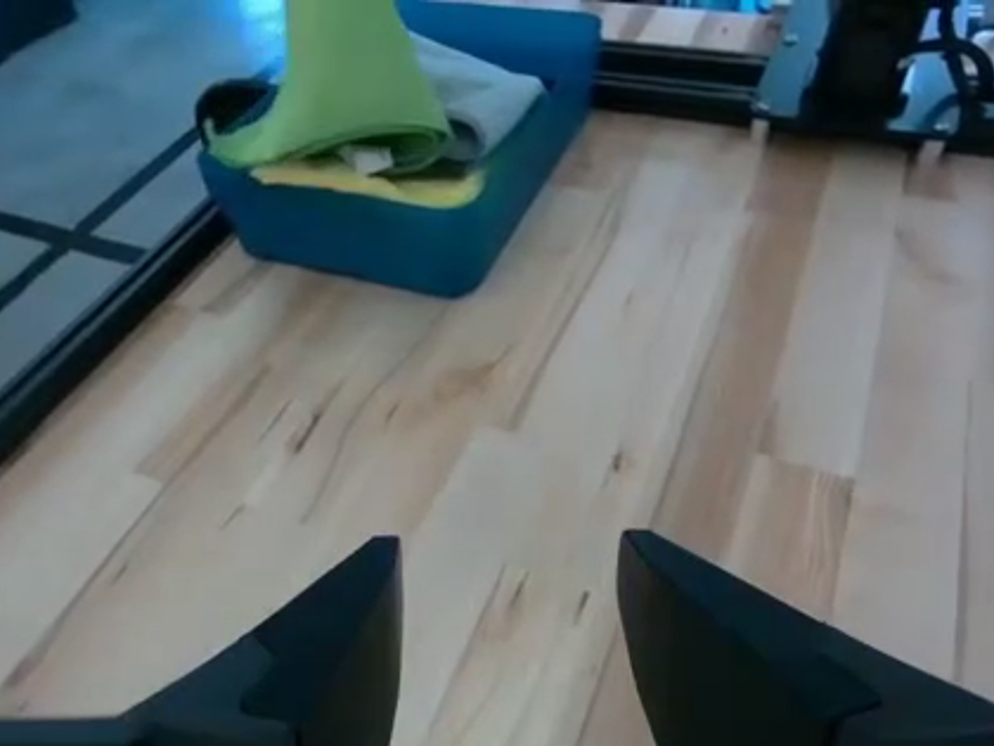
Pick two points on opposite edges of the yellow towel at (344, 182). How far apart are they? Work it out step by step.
True span ≈ 12.8 cm
Endpoints: (254, 176), (480, 191)
Apparent span = √((480 - 254)² + (191 - 176)²) = 226 px
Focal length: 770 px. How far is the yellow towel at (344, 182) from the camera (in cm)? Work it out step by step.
Depth = focal length × true span / apparent span = 770 × 12.8 / 226 = 43.6 cm
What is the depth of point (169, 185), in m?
2.230
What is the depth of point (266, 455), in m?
0.393
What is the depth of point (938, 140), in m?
0.484
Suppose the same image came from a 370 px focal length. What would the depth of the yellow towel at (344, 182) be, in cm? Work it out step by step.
Depth = focal length × true span / apparent span = 370 × 12.8 / 226 = 21.0 cm
